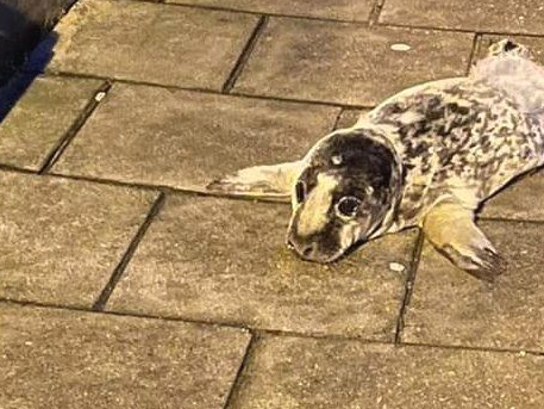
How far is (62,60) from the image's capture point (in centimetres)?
538

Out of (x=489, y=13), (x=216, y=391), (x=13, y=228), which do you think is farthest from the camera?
(x=489, y=13)

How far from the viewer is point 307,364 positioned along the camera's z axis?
3791mm

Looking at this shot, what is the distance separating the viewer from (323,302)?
4.04 m

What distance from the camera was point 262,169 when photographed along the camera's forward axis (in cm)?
449

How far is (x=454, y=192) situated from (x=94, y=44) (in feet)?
5.52

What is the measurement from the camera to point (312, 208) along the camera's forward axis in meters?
4.17

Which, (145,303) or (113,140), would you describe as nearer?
(145,303)

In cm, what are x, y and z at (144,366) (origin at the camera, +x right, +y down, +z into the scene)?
(-31, 39, 378)

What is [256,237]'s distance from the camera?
4326 mm

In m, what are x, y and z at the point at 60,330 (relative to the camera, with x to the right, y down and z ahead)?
(-0.53, 0.31, 3.91)

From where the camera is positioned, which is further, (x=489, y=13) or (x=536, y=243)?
(x=489, y=13)

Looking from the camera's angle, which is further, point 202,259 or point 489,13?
point 489,13

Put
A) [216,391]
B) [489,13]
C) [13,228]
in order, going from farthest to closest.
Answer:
[489,13]
[13,228]
[216,391]

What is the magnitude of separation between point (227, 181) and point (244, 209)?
10 centimetres

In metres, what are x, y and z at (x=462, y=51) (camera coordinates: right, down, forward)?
(0.67, -0.54, 5.44)

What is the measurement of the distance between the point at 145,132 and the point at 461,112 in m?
1.02

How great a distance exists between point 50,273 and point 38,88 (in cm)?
119

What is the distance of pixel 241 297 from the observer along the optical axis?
4.05 m

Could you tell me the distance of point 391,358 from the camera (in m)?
3.81

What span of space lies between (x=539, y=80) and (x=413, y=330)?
50.9 inches

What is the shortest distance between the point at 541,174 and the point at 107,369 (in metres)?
1.56

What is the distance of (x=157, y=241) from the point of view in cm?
430
